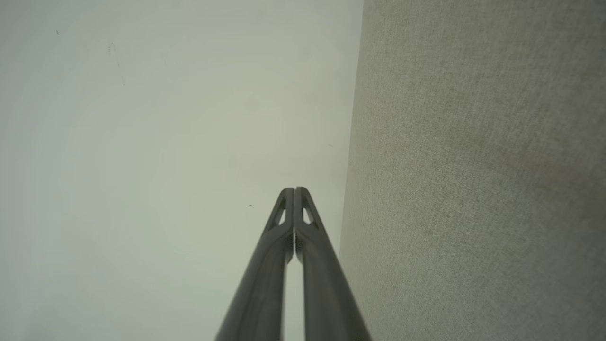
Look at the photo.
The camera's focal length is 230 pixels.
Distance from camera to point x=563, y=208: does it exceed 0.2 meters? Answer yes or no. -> no
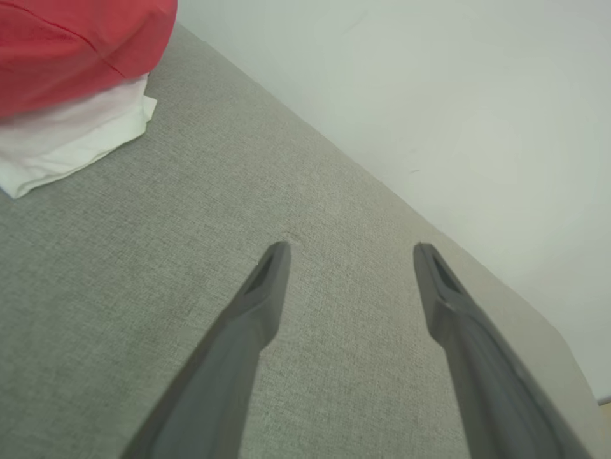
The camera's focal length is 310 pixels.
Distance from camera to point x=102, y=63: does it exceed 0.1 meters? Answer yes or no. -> yes
